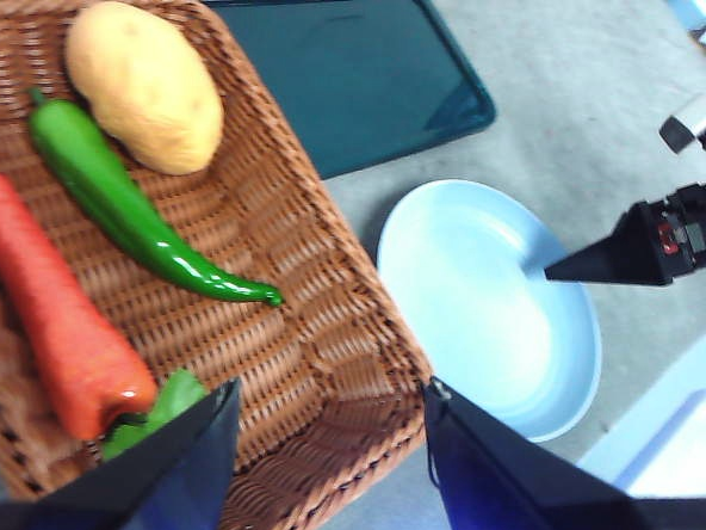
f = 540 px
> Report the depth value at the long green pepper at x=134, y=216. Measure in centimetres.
28.1 cm
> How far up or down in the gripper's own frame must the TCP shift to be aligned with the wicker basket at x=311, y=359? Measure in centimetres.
8.5 cm down
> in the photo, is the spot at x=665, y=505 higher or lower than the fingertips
Lower
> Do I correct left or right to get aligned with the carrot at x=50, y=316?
Left
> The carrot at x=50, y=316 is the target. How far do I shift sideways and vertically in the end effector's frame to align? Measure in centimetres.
12.5 cm left; 2.5 cm down
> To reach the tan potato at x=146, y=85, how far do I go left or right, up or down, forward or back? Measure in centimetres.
9.4 cm left; 7.1 cm up; 17.8 cm forward
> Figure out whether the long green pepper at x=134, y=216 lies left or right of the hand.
Left
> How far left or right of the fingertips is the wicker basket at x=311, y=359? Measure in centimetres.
1.3 cm left
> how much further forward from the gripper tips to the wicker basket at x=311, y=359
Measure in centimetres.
17.8 cm
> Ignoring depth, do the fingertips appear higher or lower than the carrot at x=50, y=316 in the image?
Lower
